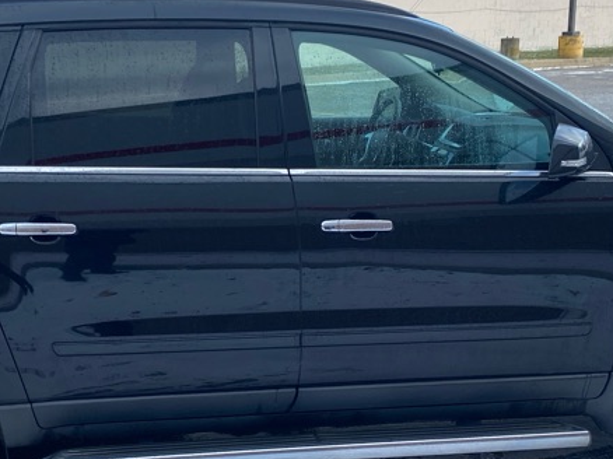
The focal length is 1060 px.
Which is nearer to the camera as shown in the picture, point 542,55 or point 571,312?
point 571,312

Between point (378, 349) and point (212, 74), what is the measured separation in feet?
3.52

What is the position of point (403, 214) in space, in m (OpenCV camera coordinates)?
(0.32, -0.05, 3.53)

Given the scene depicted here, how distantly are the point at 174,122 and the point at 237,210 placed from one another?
14.2 inches

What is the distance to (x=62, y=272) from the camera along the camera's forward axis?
3.29m

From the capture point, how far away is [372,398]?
12.0 feet

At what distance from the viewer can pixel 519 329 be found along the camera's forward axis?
145 inches

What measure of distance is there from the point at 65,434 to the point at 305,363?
85cm

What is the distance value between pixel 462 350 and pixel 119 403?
3.89 ft

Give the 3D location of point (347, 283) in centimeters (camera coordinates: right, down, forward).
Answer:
(13, 18, 350)

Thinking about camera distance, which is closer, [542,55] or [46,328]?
[46,328]

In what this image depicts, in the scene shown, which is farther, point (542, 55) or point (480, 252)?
point (542, 55)

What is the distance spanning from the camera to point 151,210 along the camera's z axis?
131 inches

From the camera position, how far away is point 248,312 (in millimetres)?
3452

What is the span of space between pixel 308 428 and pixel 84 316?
925 mm

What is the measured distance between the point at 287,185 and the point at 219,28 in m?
0.58

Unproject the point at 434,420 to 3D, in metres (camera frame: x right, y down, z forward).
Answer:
(0.46, 0.69, 3.79)

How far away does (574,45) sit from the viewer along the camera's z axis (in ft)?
102

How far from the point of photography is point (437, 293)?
3.59m

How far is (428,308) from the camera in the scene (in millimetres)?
3599

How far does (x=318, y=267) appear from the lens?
3.47 m
